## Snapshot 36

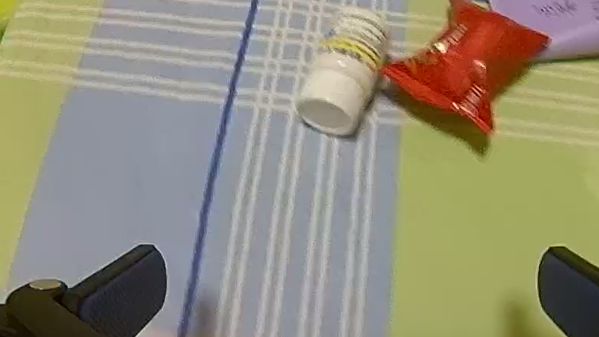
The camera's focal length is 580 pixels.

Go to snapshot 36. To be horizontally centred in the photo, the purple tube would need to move left.
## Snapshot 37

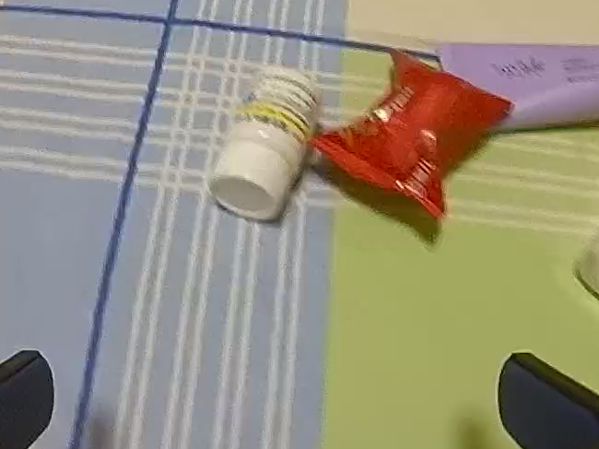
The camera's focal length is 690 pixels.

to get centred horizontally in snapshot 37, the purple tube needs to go left.
